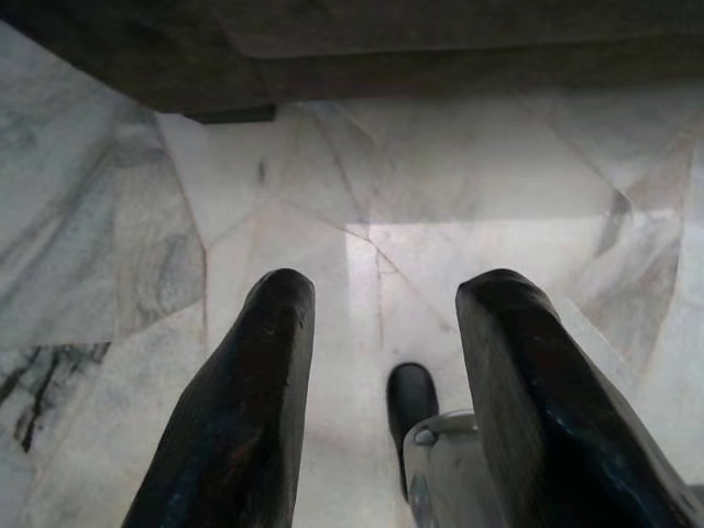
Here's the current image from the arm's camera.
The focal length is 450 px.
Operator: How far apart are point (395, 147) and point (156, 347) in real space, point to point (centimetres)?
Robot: The distance is about 47.5 centimeters.
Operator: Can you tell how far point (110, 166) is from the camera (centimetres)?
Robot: Point (110, 166) sits about 73.1 centimeters away.
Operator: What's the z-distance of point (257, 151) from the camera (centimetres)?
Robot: The camera is 71.1 centimeters from point (257, 151).
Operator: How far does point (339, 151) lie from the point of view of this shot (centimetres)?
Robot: Approximately 70.1 centimeters.
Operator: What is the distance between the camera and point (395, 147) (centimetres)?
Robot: The camera is 69.6 centimeters from point (395, 147).
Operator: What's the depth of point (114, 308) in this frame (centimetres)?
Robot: About 69.1 centimeters from the camera.
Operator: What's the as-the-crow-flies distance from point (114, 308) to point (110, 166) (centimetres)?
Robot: approx 23.4 centimeters
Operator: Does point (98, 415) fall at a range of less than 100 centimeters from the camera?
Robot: yes
